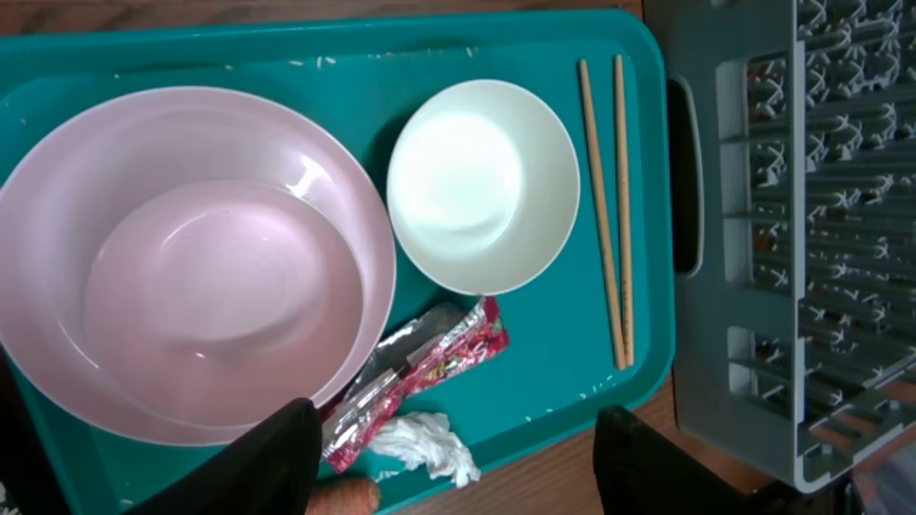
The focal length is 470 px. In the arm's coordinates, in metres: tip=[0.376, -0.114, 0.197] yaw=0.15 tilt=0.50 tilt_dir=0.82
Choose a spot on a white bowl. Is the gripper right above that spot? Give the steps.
White bowl: pixel (484, 165)
Where the gripper would land: (332, 272)
Error right in the image ≈ 0.102 m
Error up in the image ≈ 0.060 m
Image right, in the arm's axes = (cos(yaw), sin(yaw)) = (cos(0.15), sin(0.15)) = (0.989, 0.149)
Image up, in the arm's axes = (-sin(yaw), cos(yaw)) = (-0.149, 0.989)
Move = error right * image right + error up * image up = 0.102 * (0.989, 0.149) + 0.060 * (-0.149, 0.989) = (0.092, 0.075) m
Target = tip + move = (0.376, -0.114) + (0.092, 0.075) = (0.468, -0.039) m
Length of the move = sqrt(0.092^2 + 0.075^2) = 0.119 m
Lined up (within 0.02 m)? 0.119 >= 0.02, so no
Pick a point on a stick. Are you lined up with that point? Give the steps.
Stick: pixel (583, 65)
Where the gripper would land: (332, 272)
Error right in the image ≈ 0.174 m
Error up in the image ≈ 0.130 m
Image right, in the arm's axes = (cos(yaw), sin(yaw)) = (cos(0.15), sin(0.15)) = (0.989, 0.149)
Image up, in the arm's axes = (-sin(yaw), cos(yaw)) = (-0.149, 0.989)
Move = error right * image right + error up * image up = 0.174 * (0.989, 0.149) + 0.130 * (-0.149, 0.989) = (0.153, 0.154) m
Target = tip + move = (0.376, -0.114) + (0.153, 0.154) = (0.529, 0.040) m
Length of the move = sqrt(0.153^2 + 0.154^2) = 0.217 m
Lined up (within 0.02 m)? 0.217 >= 0.02, so no
